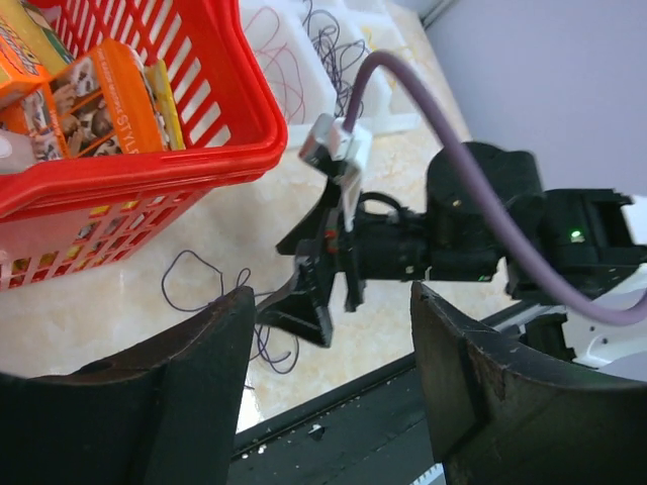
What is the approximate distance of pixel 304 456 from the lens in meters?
0.401

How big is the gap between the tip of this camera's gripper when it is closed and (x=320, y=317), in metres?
0.166

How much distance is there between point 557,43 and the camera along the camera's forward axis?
773mm

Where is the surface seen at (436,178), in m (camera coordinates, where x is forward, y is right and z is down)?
(0.244, 0.067, -0.040)

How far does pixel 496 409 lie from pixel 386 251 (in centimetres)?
24.2

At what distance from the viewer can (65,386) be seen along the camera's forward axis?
1.80 inches

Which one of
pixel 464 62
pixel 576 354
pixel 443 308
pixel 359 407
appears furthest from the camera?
pixel 464 62

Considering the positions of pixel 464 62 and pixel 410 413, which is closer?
pixel 410 413

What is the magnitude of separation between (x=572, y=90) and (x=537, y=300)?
66.2cm

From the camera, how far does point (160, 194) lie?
183mm

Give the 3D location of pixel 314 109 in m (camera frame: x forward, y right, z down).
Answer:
(0.524, -0.018, -0.178)

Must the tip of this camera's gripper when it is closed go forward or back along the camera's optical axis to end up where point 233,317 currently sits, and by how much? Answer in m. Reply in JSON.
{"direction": "back", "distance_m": 0.032}

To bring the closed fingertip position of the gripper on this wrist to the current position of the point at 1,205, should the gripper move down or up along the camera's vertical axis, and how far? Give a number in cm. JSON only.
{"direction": "up", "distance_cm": 3.1}

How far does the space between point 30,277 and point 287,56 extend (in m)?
0.400

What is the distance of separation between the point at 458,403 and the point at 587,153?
0.847 meters

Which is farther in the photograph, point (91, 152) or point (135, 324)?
point (135, 324)

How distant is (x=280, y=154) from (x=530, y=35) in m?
0.840

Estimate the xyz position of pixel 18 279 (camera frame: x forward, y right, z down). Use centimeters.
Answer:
(28.1, -22.3, 2.6)

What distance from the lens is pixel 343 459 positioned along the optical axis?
422 mm

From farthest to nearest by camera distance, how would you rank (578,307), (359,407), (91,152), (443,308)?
1. (359,407)
2. (91,152)
3. (578,307)
4. (443,308)

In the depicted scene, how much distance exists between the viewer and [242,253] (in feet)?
1.461

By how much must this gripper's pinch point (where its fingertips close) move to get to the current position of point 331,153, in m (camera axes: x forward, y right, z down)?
(0.119, 0.001, -0.080)

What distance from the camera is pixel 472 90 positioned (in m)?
0.917

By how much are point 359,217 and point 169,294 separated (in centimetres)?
20.5

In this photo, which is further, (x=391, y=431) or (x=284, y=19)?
(x=284, y=19)

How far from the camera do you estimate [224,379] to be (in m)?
0.109

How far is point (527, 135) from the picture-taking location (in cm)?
84.0
